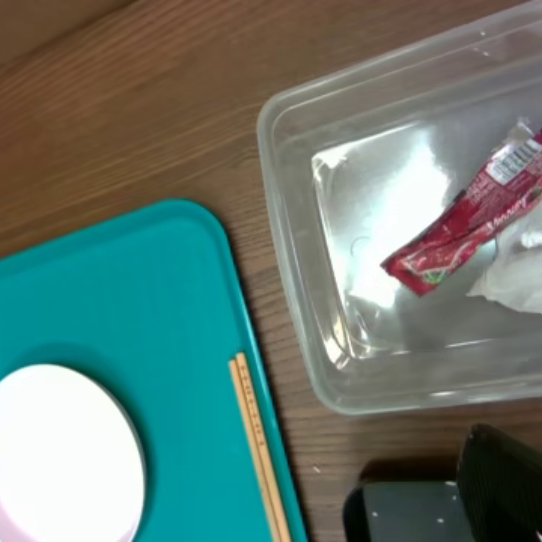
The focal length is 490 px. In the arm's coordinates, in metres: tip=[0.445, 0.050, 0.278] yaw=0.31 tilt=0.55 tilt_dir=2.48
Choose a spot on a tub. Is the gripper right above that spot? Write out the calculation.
Tub: pixel (303, 301)
Going straight down, the gripper lands at: (350, 322)
Error right in the picture ≈ -0.018 m
Error up in the picture ≈ 0.019 m
Picture right, in the arm's axes = (cos(yaw), sin(yaw)) = (cos(0.31), sin(0.31)) = (0.952, 0.305)
Picture up, in the arm's axes = (-sin(yaw), cos(yaw)) = (-0.305, 0.952)
Move = error right × picture right + error up × picture up = -0.018 × (0.952, 0.305) + 0.019 × (-0.305, 0.952) = (-0.023, 0.013) m
New position = tip + move = (0.445, 0.050) + (-0.023, 0.013) = (0.422, 0.063) m
Distance to move = √((-0.023)² + 0.013²) = 0.026 m
Lined up (within 0.02 m)? 0.026 ≥ 0.02, so no
